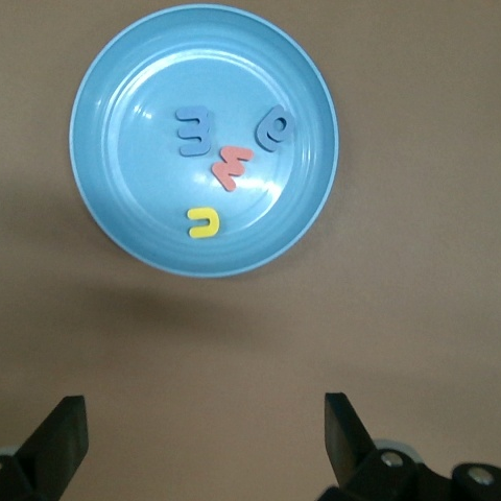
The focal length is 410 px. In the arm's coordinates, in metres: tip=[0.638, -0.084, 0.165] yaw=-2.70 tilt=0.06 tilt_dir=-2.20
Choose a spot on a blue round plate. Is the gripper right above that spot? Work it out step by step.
Blue round plate: pixel (111, 73)
Where the gripper would land: (206, 307)
Offset right in the picture ≈ -0.067 m
Offset up in the picture ≈ 0.179 m
Picture right, in the arm's axes = (cos(yaw), sin(yaw)) = (cos(-2.70), sin(-2.70)) = (-0.904, -0.427)
Picture up, in the arm's axes = (-sin(yaw), cos(yaw)) = (0.427, -0.904)
Move = offset right · picture right + offset up · picture up = -0.067 · (-0.904, -0.427) + 0.179 · (0.427, -0.904) = (0.137, -0.133) m
New position = tip + move = (0.638, -0.084) + (0.137, -0.133) = (0.775, -0.217) m
Distance to move = √(0.137² + (-0.133)²) = 0.191 m
Lined up (within 0.02 m)? 0.191 ≥ 0.02, so no
